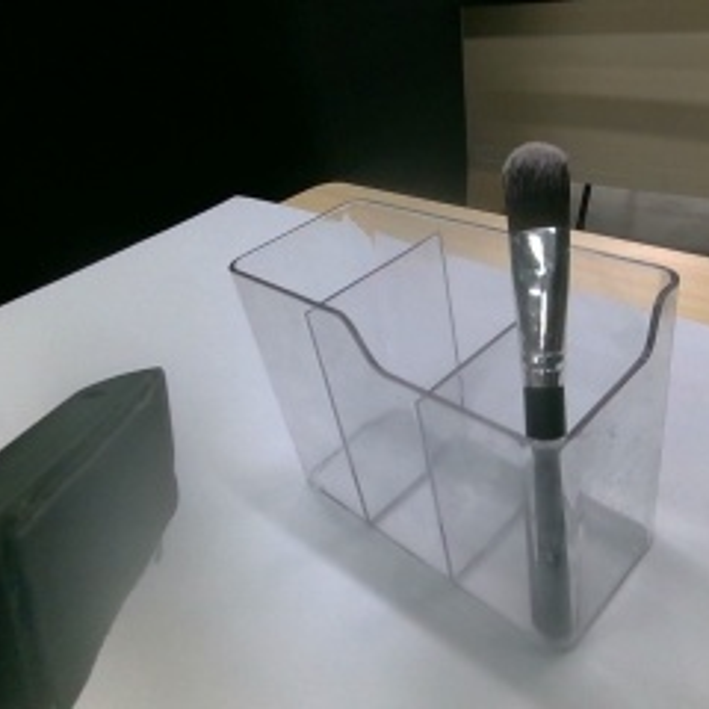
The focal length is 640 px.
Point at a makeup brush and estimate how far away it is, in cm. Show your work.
Pixel: (536, 169)
Endpoints: (535, 143), (539, 630)
Size in pixels = √((539 - 535)² + (630 - 143)²) = 487 px
Actual size ≈ 14.0 cm
Distance = focal length × actual size / size in pixels = 640 × 14.0 / 487 = 18.4 cm
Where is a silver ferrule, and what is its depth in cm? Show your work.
Pixel: (536, 243)
Endpoints: (540, 228), (540, 385)
Size in pixels = 385 - 228 = 157 px
Actual size ≈ 4.4 cm
Distance = focal length × actual size / size in pixels = 640 × 4.4 / 157 = 17.9 cm
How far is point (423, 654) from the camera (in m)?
0.196
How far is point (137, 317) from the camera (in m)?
0.413
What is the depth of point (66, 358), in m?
0.386
